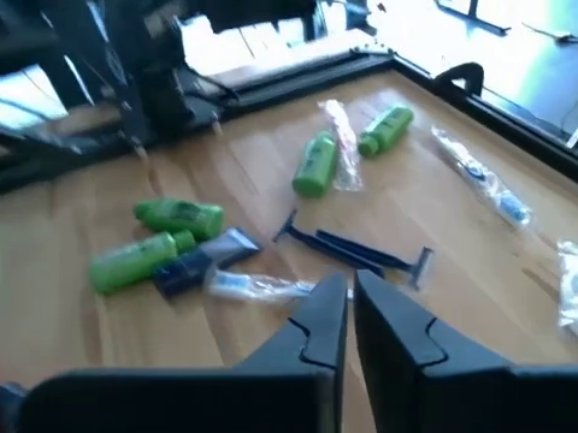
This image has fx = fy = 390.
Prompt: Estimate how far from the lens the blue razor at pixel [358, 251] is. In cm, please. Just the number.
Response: 36.5

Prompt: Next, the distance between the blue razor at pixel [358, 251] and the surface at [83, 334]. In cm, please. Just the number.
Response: 25.4

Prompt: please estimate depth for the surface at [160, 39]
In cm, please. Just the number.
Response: 46.7

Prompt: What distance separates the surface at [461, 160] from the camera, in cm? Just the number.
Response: 44.5

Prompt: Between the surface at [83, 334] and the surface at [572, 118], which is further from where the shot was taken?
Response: surface at [572, 118]

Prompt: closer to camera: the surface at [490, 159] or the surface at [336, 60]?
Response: surface at [490, 159]

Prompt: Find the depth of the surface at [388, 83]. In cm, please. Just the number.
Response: 60.6

